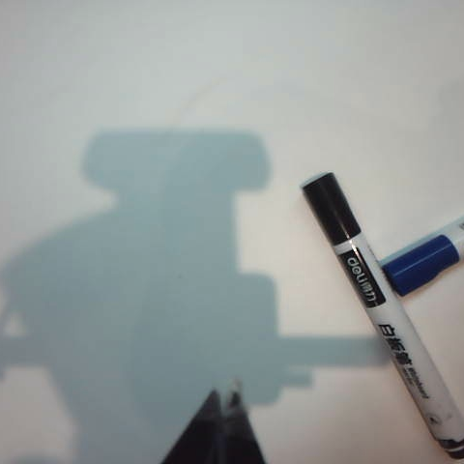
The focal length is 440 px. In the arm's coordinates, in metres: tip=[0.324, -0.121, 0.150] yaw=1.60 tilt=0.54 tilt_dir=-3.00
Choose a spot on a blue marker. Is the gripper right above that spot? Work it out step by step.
Blue marker: at (418, 263)
Where the gripper would land: (262, 318)
Error right in the picture ≈ 0.070 m
Error up in the picture ≈ 0.030 m
Picture right, in the arm's axes = (cos(yaw), sin(yaw)) = (cos(1.60), sin(1.60)) = (-0.029, 1.000)
Picture up, in the arm's axes = (-sin(yaw), cos(yaw)) = (-1.000, -0.029)
Move = error right · picture right + error up · picture up = 0.070 · (-0.029, 1.000) + 0.030 · (-1.000, -0.029) = (-0.032, 0.069) m
Goal = tip + move = (0.324, -0.121) + (-0.032, 0.069) = (0.292, -0.052) m
Distance to move = √((-0.032)² + 0.069²) = 0.076 m
Lined up (within 0.02 m)? 0.076 ≥ 0.02, so no
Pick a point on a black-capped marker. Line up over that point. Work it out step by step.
Black-capped marker: at (411, 358)
Where the gripper would land: (262, 318)
Error right in the picture ≈ 0.068 m
Error up in the picture ≈ -0.013 m
Picture right, in the arm's axes = (cos(yaw), sin(yaw)) = (cos(1.60), sin(1.60)) = (-0.029, 1.000)
Picture up, in the arm's axes = (-sin(yaw), cos(yaw)) = (-1.000, -0.029)
Move = error right · picture right + error up · picture up = 0.068 · (-0.029, 1.000) + (-0.013) · (-1.000, -0.029) = (0.011, 0.068) m
Goal = tip + move = (0.324, -0.121) + (0.011, 0.068) = (0.335, -0.053) m
Distance to move = √(0.011² + 0.068²) = 0.069 m
Lined up before the move (within 0.02 m)? 0.069 ≥ 0.02, so no
